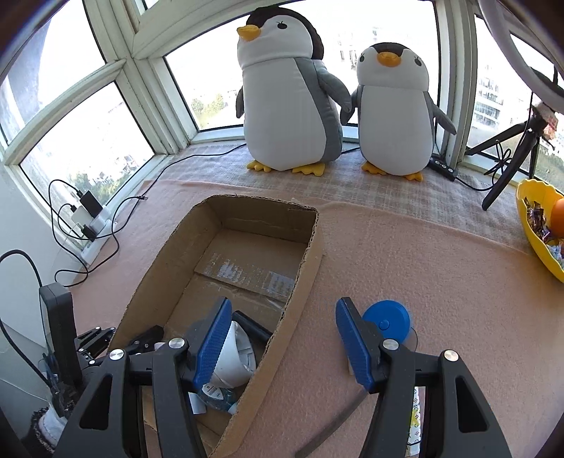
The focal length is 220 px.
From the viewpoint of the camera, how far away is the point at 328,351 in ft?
0.619

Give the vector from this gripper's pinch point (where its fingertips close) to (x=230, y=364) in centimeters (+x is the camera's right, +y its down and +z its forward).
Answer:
(-4.2, 5.6, 1.8)

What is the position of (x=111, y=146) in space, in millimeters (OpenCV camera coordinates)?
(-487, -280, 427)

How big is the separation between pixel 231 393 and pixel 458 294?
25.6cm

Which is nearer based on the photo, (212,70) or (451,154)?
(451,154)

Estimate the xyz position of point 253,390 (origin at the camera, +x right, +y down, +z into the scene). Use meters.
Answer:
(-0.022, 0.107, 0.134)

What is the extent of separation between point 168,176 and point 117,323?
389mm

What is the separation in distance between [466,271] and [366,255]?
0.134m

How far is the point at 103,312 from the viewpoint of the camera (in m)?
0.281

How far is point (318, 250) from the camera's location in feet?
0.719

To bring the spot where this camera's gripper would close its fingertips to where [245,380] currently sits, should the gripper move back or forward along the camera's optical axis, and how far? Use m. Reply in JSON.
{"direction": "forward", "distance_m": 0.025}

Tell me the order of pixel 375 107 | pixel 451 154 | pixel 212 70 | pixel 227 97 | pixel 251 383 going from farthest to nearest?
pixel 227 97 → pixel 212 70 → pixel 451 154 → pixel 375 107 → pixel 251 383

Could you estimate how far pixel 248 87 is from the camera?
10.94 inches

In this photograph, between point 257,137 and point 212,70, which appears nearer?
point 257,137

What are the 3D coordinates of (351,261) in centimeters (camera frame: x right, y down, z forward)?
(7.8, 1.9, 24.0)

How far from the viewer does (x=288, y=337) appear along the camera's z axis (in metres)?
0.188

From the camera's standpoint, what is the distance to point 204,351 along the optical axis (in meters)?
0.072

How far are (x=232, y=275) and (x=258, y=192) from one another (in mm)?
156

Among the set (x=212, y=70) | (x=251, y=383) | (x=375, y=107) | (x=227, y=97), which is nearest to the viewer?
(x=251, y=383)

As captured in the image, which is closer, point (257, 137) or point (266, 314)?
point (266, 314)

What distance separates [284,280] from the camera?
0.238 meters

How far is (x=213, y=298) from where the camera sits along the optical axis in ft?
0.815

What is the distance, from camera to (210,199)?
0.271 m

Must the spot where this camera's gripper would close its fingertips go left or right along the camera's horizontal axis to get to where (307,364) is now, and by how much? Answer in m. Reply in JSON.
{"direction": "right", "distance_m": 0.023}

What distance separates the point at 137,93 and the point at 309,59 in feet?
1.644

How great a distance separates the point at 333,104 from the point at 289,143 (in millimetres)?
100

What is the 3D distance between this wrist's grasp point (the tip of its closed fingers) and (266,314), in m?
0.101
